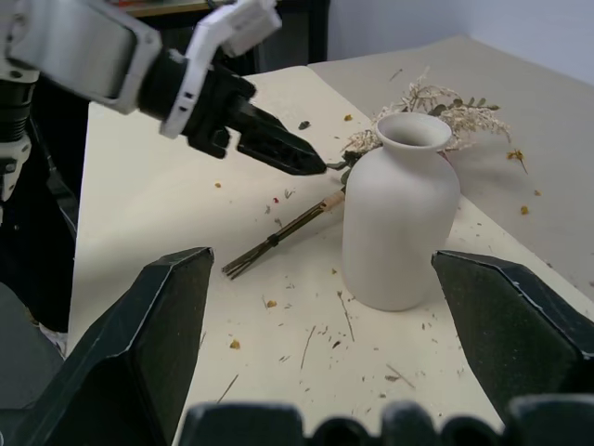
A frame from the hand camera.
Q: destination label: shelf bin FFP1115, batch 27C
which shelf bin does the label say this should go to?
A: it should go to shelf bin FFP1115.
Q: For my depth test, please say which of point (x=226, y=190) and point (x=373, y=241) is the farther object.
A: Point (x=226, y=190)
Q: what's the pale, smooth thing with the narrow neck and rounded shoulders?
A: it's a white vase.
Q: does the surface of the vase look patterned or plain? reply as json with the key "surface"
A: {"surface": "plain"}
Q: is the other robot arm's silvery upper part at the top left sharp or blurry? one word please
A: blurry
